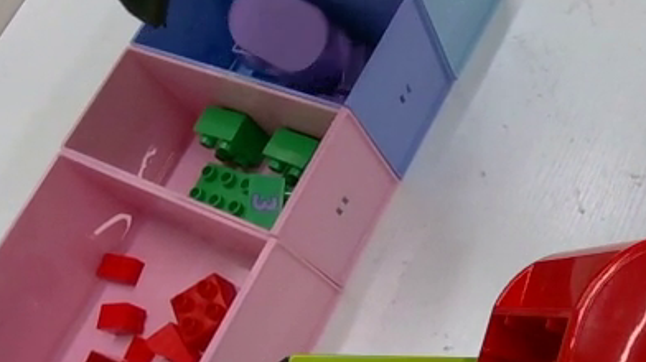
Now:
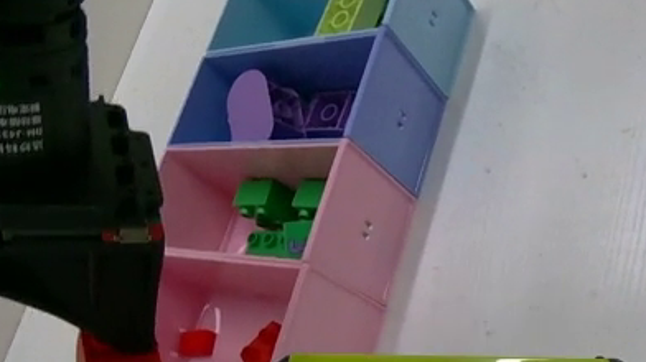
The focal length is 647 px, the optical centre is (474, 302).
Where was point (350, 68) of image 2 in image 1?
[361, 19]
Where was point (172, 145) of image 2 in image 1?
[136, 45]
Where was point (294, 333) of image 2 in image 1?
[248, 305]
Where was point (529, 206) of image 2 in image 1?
[518, 226]
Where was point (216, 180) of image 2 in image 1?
[179, 94]
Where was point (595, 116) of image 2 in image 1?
[607, 150]
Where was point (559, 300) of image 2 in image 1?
hidden
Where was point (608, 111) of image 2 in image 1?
[621, 149]
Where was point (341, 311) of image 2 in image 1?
[297, 290]
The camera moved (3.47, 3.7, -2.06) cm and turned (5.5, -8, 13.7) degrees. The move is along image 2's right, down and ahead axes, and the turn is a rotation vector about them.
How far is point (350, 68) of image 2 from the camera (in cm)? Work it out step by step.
In image 1: (361, 19)
Lens distortion: small
Without the rotation = (361, 19) rotated by (-5.5, 8, -13.7) degrees = (401, 117)
Parallax in x = 401 − 350 = 51 px
Pixels from centre = 401 − 474 = -73 px
Depth = (focal length × move right − pixels from centre × move ahead) ÷ parallax = (647 × 3.47 − (-73) × (-2.06)) ÷ 51 = (2245.09 − 150.38) ÷ 51 = 2094.71 ÷ 51 = 41.1 cm
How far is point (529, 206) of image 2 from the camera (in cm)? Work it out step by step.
In image 1: (518, 226)
Lens distortion: small
Without the rotation = (518, 226) rotated by (-5.5, 8, -13.7) degrees = (597, 268)
Parallax in x = 597 − 529 = 68 px
Pixels from centre = 597 − 474 = 123 px
Depth = (focal length × move right − pixels from centre × move ahead) ÷ parallax = (647 × 3.47 − 123 × (-2.06)) ÷ 68 = (2245.09 − (-253.38)) ÷ 68 = 2498.47 ÷ 68 = 36.7 cm
